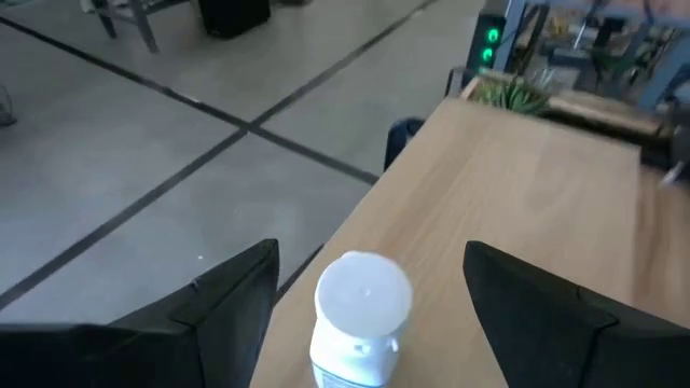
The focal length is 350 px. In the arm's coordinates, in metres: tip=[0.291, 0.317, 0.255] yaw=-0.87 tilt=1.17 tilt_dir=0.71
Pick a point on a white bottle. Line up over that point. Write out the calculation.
White bottle: pixel (359, 319)
Going straight down, the gripper lands at: (375, 314)
Offset right in the picture ≈ -0.006 m
Offset up in the picture ≈ -0.001 m
Picture right, in the arm's axes = (cos(yaw), sin(yaw)) = (cos(-0.87), sin(-0.87)) = (0.645, -0.764)
Picture up, in the arm's axes = (-sin(yaw), cos(yaw)) = (0.764, 0.645)
Move = offset right · picture right + offset up · picture up = -0.006 · (0.645, -0.764) + (-0.001) · (0.764, 0.645) = (-0.005, 0.004) m
Target = tip + move = (0.291, 0.317) + (-0.005, 0.004) = (0.286, 0.321) m
Length of the move = √((-0.005)² + 0.004²) = 0.006 m
Lined up before the move (within 0.02 m)? 0.006 < 0.02, so yes
